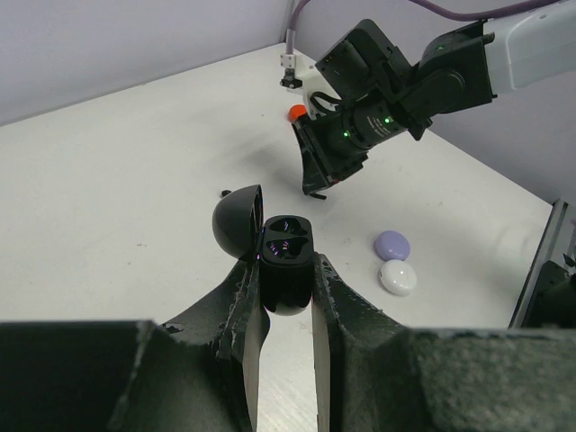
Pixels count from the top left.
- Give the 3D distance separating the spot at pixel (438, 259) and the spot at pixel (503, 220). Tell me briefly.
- Close to 19.1 cm.
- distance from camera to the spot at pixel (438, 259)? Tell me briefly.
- Somewhere near 51.9 cm.
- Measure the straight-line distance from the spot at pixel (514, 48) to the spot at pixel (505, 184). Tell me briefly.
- 46.3 cm
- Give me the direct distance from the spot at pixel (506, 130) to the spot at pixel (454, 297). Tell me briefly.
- Best guess: 41.4 cm.
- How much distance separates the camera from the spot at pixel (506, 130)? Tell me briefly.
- Somewhere near 69.7 cm.
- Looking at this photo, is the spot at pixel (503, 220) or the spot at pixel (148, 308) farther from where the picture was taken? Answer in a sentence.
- The spot at pixel (503, 220) is more distant.
